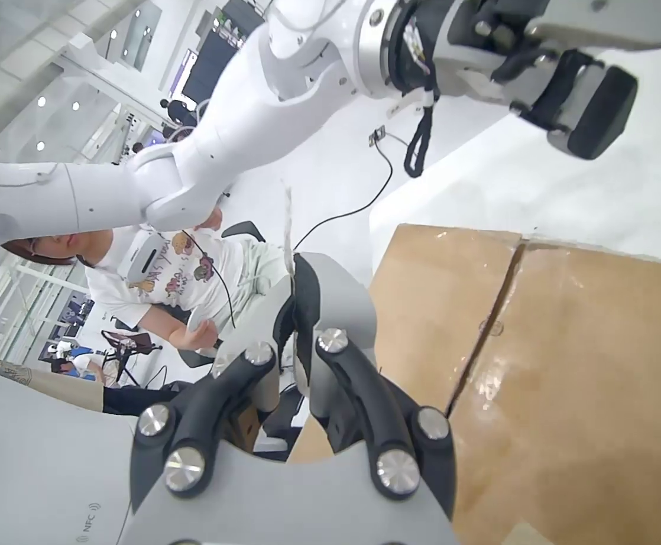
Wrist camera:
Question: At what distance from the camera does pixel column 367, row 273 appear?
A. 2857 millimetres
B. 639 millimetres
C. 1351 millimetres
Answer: C

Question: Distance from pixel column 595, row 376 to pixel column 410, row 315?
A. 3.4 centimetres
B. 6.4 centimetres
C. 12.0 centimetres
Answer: C

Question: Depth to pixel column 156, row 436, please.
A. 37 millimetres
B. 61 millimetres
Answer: B

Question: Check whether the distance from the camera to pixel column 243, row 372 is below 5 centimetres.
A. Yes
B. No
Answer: B

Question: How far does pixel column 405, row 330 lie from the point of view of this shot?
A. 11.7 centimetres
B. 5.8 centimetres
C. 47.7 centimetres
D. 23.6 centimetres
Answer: D

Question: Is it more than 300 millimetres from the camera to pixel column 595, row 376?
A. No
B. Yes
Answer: A

